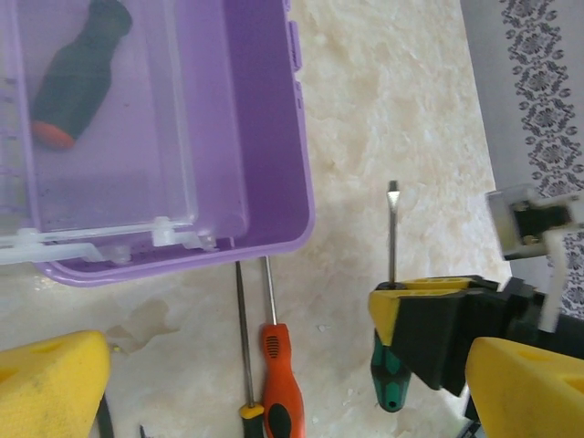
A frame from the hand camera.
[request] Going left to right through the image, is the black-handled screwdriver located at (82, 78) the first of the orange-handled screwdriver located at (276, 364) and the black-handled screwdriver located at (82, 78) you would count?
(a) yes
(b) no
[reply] (a) yes
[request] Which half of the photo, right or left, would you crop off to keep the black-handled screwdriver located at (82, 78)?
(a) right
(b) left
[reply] (a) right
